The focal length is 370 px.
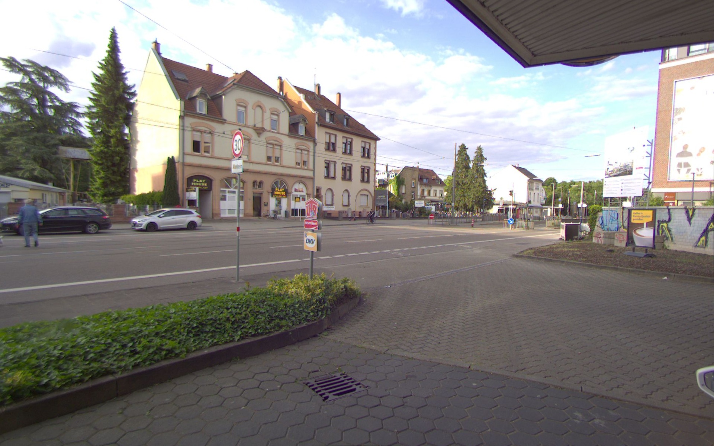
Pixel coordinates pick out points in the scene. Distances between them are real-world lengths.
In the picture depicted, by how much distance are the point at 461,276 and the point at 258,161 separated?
109 ft

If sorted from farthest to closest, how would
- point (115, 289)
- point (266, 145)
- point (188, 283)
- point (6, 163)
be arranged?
point (6, 163)
point (266, 145)
point (188, 283)
point (115, 289)

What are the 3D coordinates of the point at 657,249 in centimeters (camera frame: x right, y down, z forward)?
(1142, 86, 1404)

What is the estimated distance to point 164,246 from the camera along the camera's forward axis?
13.8 m

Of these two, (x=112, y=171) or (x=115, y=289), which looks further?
(x=112, y=171)

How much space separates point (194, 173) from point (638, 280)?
34.2 meters

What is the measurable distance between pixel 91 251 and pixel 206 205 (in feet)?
80.3

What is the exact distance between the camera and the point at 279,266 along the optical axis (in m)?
10.8

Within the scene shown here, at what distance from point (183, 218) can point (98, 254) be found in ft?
48.0

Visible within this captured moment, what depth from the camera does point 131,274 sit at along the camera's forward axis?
912 centimetres

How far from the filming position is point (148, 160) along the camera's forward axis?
3656 centimetres

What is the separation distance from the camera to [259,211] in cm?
3941

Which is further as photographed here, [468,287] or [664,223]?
[664,223]

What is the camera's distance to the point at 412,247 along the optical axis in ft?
53.9

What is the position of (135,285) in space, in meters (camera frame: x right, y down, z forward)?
(-4.55, 1.17, 7.42)

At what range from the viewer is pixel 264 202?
39.4 meters

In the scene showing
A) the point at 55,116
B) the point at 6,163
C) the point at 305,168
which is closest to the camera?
the point at 305,168

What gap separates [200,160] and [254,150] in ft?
19.5

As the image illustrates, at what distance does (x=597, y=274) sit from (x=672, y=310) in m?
3.60

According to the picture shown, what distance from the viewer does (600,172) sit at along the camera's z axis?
63.4 feet

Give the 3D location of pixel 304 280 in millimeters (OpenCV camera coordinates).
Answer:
(-893, 851, 5875)

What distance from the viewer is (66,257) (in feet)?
35.9

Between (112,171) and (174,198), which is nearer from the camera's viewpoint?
(174,198)
